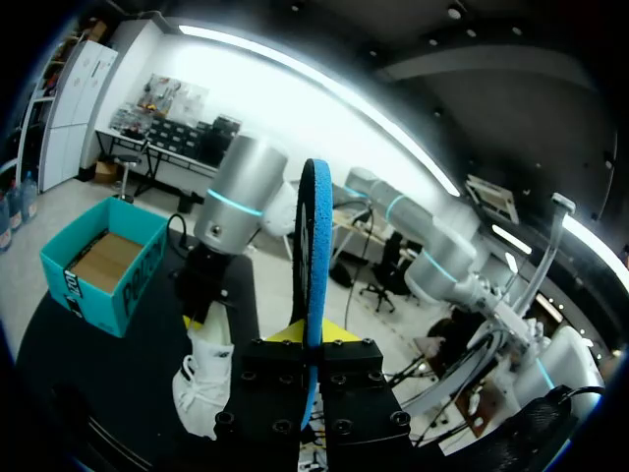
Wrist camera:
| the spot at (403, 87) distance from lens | 8.0 feet |
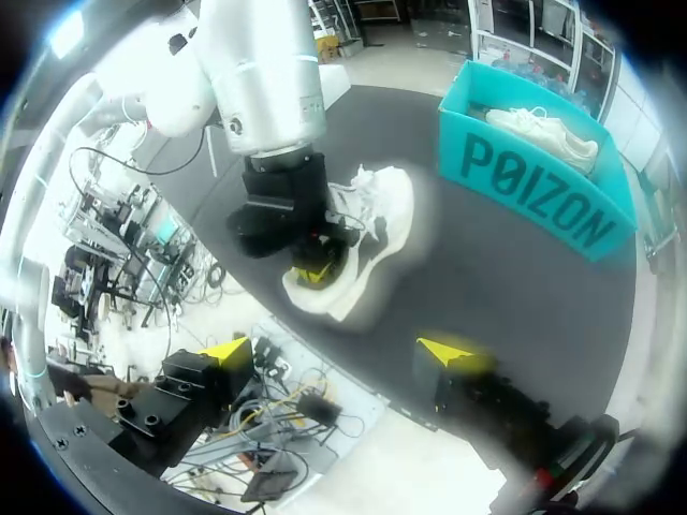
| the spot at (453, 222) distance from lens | 1.2 feet |
